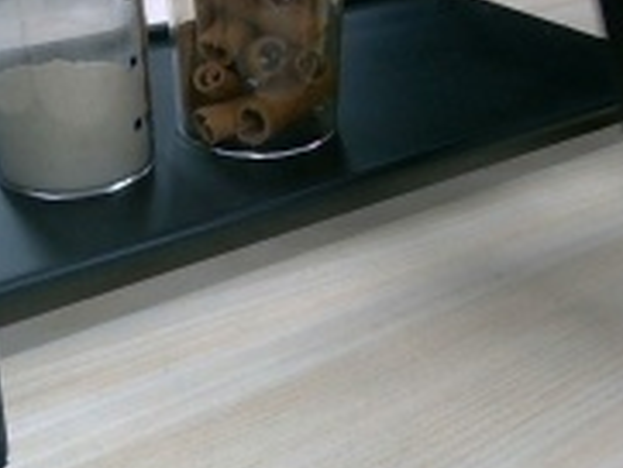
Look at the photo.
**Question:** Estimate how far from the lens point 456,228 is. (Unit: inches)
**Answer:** ~11.0 inches.

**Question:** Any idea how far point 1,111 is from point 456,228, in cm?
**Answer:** ~16.6 centimetres.

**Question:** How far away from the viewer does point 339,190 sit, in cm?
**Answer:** ~27.2 centimetres.

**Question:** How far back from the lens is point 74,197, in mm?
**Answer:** ~265 millimetres.

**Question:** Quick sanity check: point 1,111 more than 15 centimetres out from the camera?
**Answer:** Yes.

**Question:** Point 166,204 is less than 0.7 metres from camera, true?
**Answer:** Yes.

